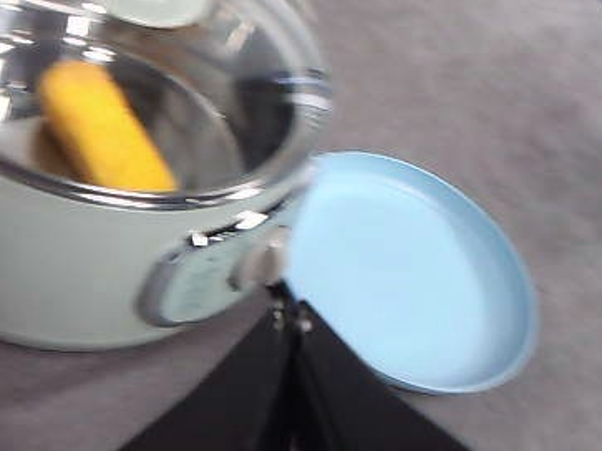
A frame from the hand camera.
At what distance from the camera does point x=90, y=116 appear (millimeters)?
That's 414 mm.

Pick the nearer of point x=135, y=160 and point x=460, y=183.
Looks like point x=135, y=160.

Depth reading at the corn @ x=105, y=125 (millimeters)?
Roughly 411 mm.

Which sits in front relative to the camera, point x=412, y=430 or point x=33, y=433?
Point x=412, y=430 is closer.

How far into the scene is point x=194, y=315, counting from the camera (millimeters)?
389 mm.

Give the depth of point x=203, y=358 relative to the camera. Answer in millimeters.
I'd say 438 mm.

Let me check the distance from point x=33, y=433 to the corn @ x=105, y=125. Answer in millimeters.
162 mm

